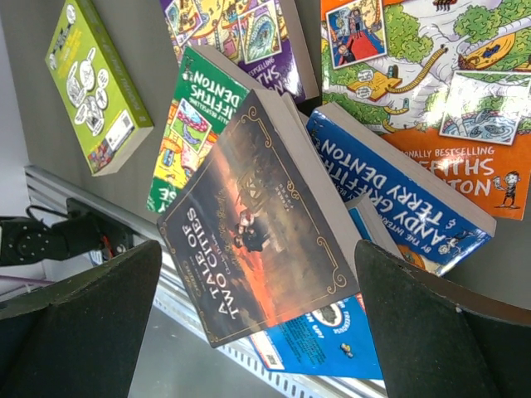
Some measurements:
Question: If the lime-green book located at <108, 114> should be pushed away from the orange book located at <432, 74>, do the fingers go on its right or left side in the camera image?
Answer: right

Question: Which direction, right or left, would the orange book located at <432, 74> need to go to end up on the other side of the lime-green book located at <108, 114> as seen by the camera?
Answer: left

